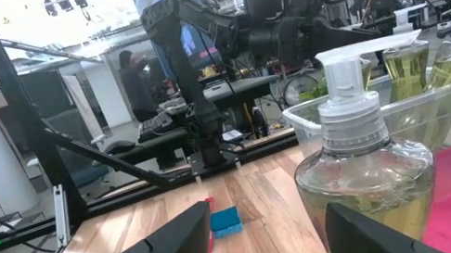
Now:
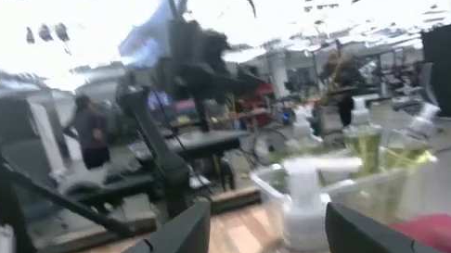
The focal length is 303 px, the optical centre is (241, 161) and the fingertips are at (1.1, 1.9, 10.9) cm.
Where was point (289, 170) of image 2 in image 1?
[326, 62]
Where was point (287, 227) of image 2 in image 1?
[326, 132]
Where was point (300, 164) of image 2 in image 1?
[338, 56]
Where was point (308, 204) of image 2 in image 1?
[350, 101]
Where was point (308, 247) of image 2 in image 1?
[352, 149]
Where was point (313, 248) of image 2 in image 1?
[358, 151]
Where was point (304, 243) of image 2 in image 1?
[348, 145]
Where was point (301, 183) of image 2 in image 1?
[340, 74]
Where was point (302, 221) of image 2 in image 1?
[343, 121]
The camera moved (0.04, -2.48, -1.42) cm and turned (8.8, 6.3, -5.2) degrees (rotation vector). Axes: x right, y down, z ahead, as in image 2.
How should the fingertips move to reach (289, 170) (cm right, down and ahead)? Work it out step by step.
Same point in image 1: (326, 62)
Lens distortion: small
Without the rotation = (326, 62) rotated by (-8.8, -6.3, 5.2) degrees = (295, 119)
Disparity in y = 119 - 170 = -51 px
Pixels from centre = 119 - 161 = -42 px
Depth = (focal length · move down - pixels from centre · move ahead) / disparity = (303 · (-2.48) - (-42) · (-1.42)) / (-51) = (-751.44 - 59.64) / (-51) = -811.08 / (-51) = 15.9 cm
Right of the camera = (x - centre x) · depth / focal length = (289 - 241) · 15.9 / 303 = 2.5 cm
Down from the camera = (y - centre y) · depth / focal length = (170 - 161) · 15.9 / 303 = 0.5 cm
Offset = (right, down, depth) - fingertips = (2.5, 0.5, 15.9) - (1.1, 1.9, 10.9) = (1.4, -1.4, 5.0) cm
Between the fingers? no
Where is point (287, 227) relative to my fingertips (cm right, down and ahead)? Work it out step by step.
Same point in image 1: (326, 132)
Lens distortion: small
Without the rotation = (326, 132) rotated by (-8.8, -6.3, 5.2) degrees = (291, 185)
Disparity in y = 185 - 227 = -42 px
Pixels from centre = 185 - 161 = 24 px
Depth = (focal length · move down - pixels from centre · move ahead) / disparity = (303 · (-2.48) - 24 · (-1.42)) / (-42) = (-751.44 - (-34.08)) / (-42) = -717.36 / (-42) = 17.1 cm
Right of the camera = (x - centre x) · depth / focal length = (287 - 241) · 17.1 / 303 = 2.6 cm
Down from the camera = (y - centre y) · depth / focal length = (227 - 161) · 17.1 / 303 = 3.7 cm
Offset = (right, down, depth) - fingertips = (2.6, 3.7, 17.1) - (1.1, 1.9, 10.9) = (1.5, 1.8, 6.2) cm
Between the fingers? no
